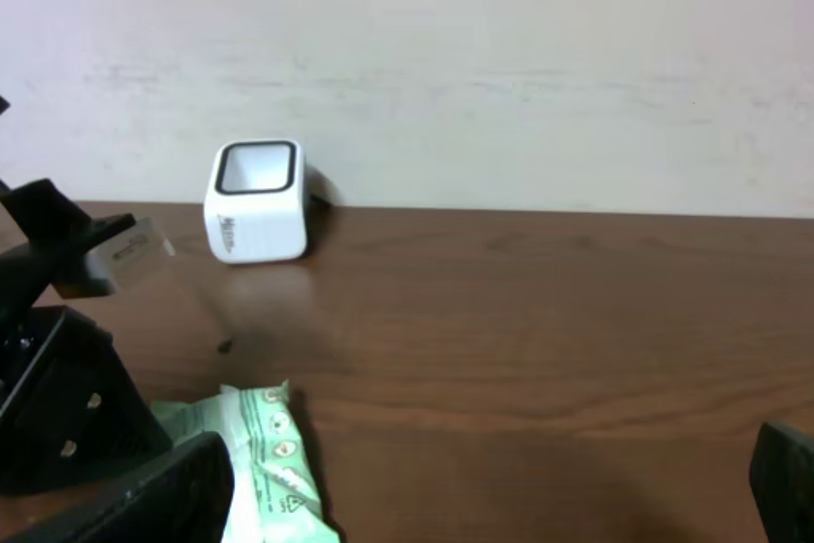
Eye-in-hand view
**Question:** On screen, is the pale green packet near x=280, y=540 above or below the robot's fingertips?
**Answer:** below

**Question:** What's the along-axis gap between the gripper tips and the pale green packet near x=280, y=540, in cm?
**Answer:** about 9.5 cm

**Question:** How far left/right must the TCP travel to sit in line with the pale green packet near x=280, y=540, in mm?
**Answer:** left by 94 mm

